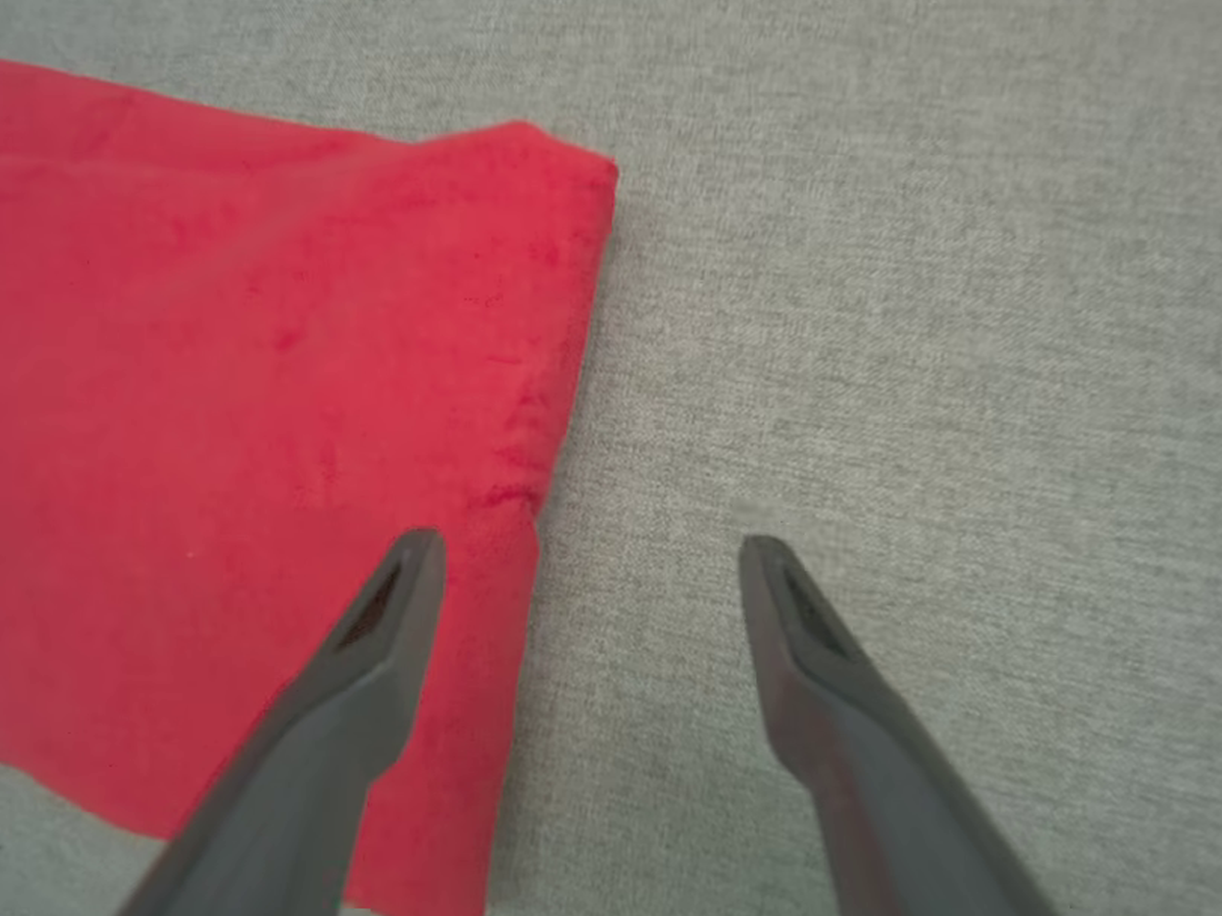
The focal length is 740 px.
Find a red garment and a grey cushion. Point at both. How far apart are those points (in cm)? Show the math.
Red garment: pixel (172, 345), depth ≈ 15.6 cm
Grey cushion: pixel (1063, 333), depth ≈ 14.2 cm
Gap across the image ≈ 18.0 cm
Depth gap = 15.6 - 14.2 = 1.4 cm
Distance = √(gap across the image² + depth gap²) = √(18.0² + 1.4²) = 18.1 cm
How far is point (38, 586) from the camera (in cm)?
15.4
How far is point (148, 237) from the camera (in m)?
0.17
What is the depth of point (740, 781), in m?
0.14
